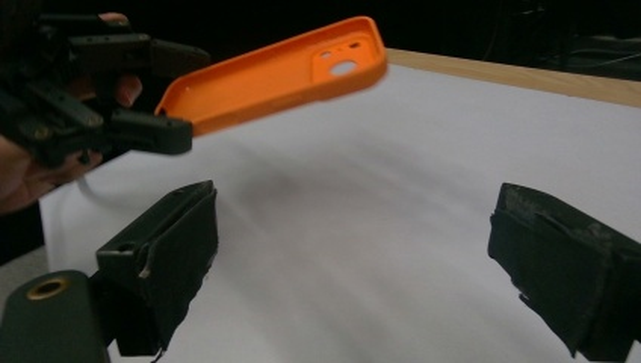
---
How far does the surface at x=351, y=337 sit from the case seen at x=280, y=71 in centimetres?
About 18.1 centimeters, straight-line.
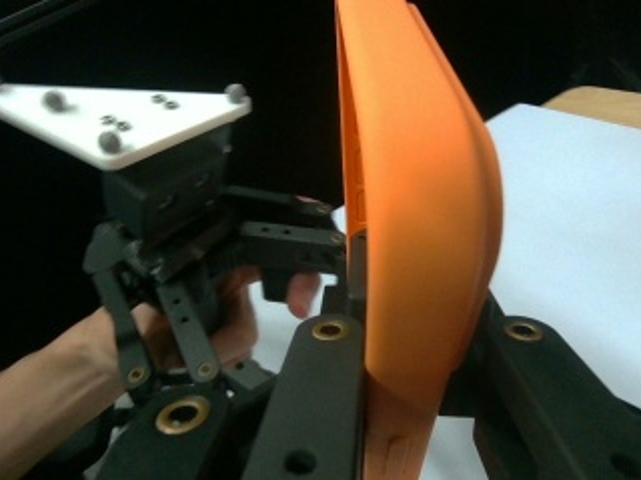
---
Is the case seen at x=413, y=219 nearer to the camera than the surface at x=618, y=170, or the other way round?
Should be the case seen at x=413, y=219.
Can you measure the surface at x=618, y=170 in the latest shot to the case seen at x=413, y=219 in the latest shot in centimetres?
roughly 41.0 centimeters
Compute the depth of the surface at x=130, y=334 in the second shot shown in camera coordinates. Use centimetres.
I'd say 16.7 centimeters.
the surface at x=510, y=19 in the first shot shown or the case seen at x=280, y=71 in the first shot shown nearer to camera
The case seen at x=280, y=71 in the first shot shown, it seems.
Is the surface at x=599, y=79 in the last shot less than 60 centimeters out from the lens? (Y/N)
N
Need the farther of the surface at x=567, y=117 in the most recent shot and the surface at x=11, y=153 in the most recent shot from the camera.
The more distant is the surface at x=11, y=153 in the most recent shot.
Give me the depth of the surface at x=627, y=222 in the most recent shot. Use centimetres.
It's roughly 31.9 centimeters from the lens.
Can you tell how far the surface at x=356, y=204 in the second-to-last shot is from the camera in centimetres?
Looks like 28.8 centimeters.
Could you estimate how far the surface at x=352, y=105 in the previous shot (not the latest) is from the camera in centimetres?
It's roughly 43.3 centimeters from the lens.
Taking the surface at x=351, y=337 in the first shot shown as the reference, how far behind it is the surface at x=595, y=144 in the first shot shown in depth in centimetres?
Something like 8.1 centimeters.
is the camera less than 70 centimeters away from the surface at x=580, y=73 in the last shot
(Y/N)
N
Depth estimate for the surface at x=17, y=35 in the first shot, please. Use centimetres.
About 19.2 centimeters.
